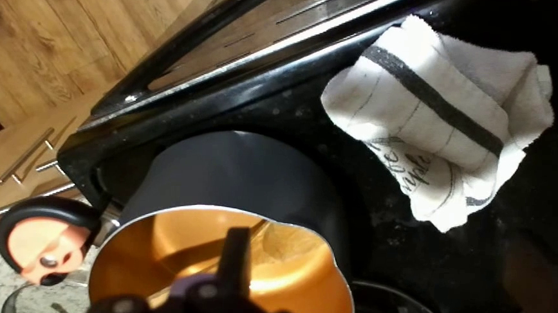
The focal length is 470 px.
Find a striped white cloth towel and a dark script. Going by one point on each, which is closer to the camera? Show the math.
Striped white cloth towel: at (446, 137), depth ~ 37.3 cm
Dark script: at (412, 164), depth ~ 41.4 cm
Comparison: 37.3 < 41.4
Closer: striped white cloth towel
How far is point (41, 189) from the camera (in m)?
0.691
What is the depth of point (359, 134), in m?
0.391
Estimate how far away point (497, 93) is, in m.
0.369
